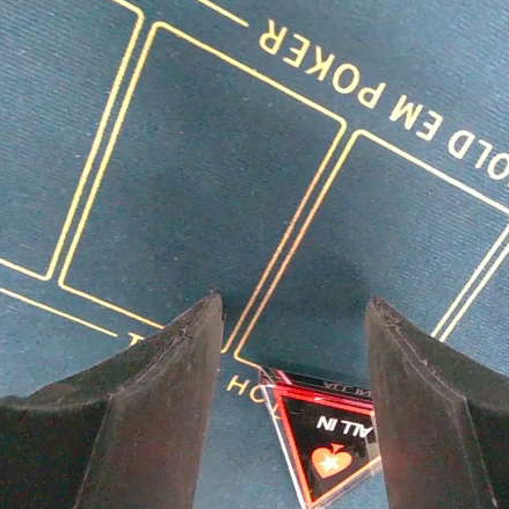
- what's the side-to-side gap from the fingers to the red-white triangular marker at column 328, row 434
Use cm. Answer in JSON. Positive means right.
- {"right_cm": 1.3}
